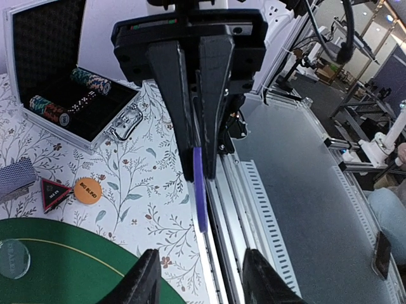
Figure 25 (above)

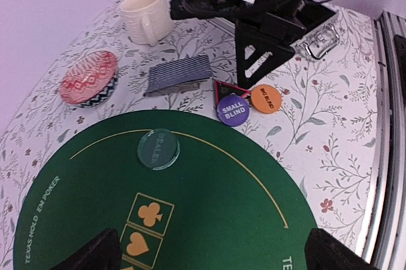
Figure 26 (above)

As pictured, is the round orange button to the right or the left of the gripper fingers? right
